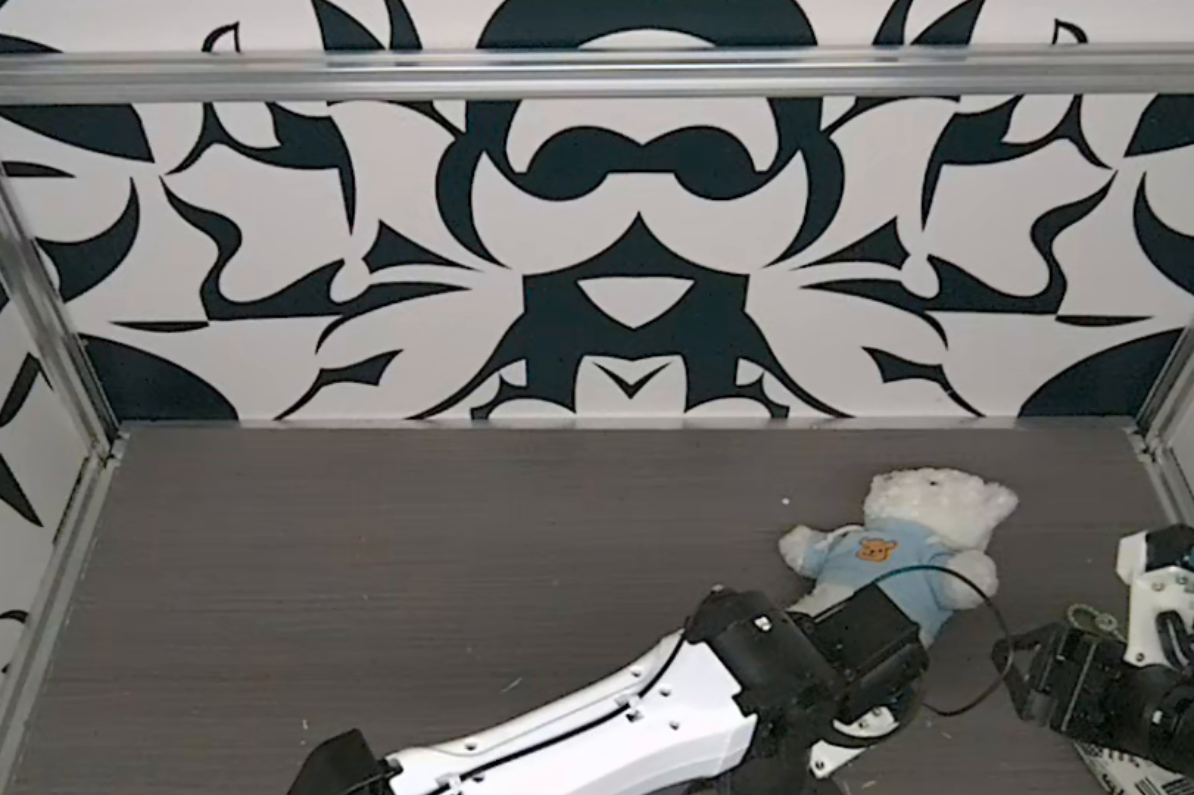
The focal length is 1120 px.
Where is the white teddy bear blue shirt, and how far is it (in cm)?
(917, 542), 101.4 cm
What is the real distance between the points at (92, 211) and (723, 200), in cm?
59.8
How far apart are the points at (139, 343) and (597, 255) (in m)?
0.495
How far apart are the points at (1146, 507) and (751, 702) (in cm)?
84.0
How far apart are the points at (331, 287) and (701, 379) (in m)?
0.404
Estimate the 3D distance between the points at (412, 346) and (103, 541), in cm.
39.3
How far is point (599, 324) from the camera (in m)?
1.162
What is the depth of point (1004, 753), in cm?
98.1
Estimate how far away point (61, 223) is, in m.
1.063
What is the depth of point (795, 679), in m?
0.563
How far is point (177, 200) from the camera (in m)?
1.054
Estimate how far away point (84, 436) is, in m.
1.240
